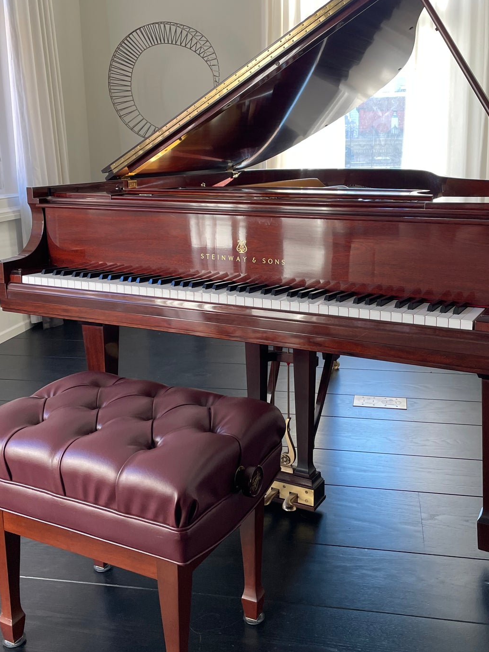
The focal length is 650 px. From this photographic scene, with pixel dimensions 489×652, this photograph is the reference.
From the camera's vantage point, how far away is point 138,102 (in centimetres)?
468

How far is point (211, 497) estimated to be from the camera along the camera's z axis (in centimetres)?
121

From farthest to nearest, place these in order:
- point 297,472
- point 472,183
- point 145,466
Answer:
point 472,183, point 297,472, point 145,466

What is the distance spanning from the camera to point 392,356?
1535 mm

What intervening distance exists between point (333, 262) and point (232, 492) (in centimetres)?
68

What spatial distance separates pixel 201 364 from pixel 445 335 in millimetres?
2013

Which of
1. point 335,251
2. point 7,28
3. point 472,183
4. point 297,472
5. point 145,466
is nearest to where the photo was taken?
point 145,466

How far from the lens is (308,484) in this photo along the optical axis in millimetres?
1972

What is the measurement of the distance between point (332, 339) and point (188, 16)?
3.67 metres

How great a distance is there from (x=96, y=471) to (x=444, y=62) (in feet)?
12.7

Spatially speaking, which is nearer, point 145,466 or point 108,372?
point 145,466

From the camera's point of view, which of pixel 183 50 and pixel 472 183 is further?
pixel 183 50

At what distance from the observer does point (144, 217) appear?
1.96 m

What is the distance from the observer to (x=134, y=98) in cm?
468

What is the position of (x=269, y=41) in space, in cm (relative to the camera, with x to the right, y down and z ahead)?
(17, -195, 430)

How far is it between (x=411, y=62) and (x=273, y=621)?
3.78 meters

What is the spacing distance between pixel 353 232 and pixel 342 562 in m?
0.89

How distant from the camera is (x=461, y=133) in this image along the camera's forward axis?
4.19m

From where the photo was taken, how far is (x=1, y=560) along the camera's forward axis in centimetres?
144

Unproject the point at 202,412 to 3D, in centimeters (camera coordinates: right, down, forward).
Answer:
(-9, 19, 143)

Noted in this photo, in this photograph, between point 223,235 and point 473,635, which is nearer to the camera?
point 473,635

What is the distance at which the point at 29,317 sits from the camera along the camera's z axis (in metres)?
4.09

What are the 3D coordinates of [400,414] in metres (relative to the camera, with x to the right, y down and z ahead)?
(0.65, 0.36, 2.70)
